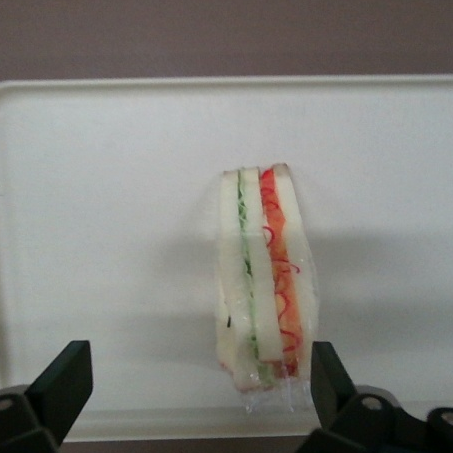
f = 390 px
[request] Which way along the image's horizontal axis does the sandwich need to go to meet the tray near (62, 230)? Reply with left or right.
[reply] Left
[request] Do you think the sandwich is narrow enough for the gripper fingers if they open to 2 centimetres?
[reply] No
